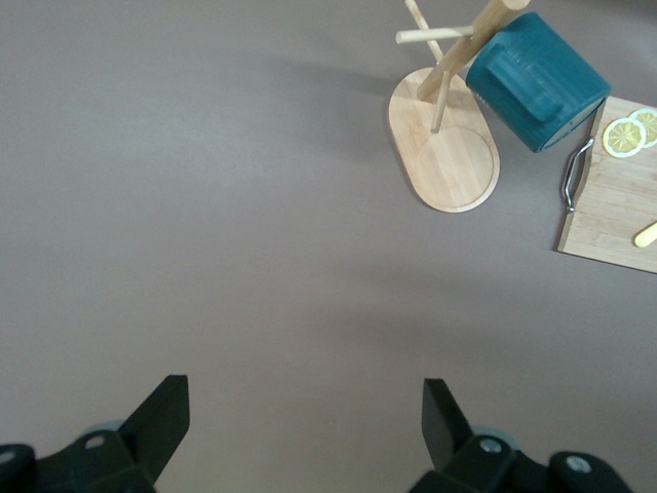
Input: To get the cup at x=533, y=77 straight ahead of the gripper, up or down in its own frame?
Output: Up.
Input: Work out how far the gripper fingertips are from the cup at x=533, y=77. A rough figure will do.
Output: Roughly 32 centimeters.
